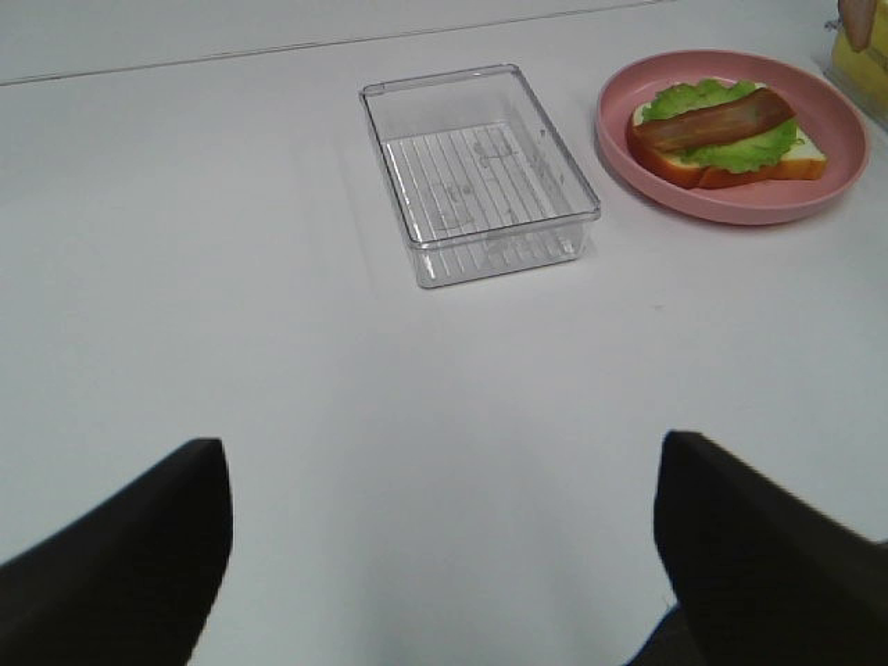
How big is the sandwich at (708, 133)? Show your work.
Physical size ~ 13.1 cm
Opposite edges: (628, 141), (798, 126)
Size in pixels = sqrt((798 - 628)**2 + (141 - 126)**2) = 171 px
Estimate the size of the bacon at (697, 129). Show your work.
Physical size ~ 12.3 cm
Opposite edges: (645, 145), (786, 103)
Size in pixels = sqrt((786 - 645)**2 + (145 - 103)**2) = 147 px
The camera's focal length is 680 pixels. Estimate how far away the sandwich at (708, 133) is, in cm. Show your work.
Depth = focal length * physical size / size in pixels = 680 * 13.1 / 171 = 52.1 cm
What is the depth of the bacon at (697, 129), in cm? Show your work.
Depth = focal length * physical size / size in pixels = 680 * 12.3 / 147 = 56.9 cm
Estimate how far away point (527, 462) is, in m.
0.389
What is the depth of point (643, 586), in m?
0.346
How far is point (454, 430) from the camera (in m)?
0.402
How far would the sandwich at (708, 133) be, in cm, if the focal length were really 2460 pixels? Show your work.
Depth = focal length * physical size / size in pixels = 2460 * 13.1 / 171 = 188.5 cm
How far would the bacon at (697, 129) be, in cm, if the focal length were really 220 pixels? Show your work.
Depth = focal length * physical size / size in pixels = 220 * 12.3 / 147 = 18.4 cm
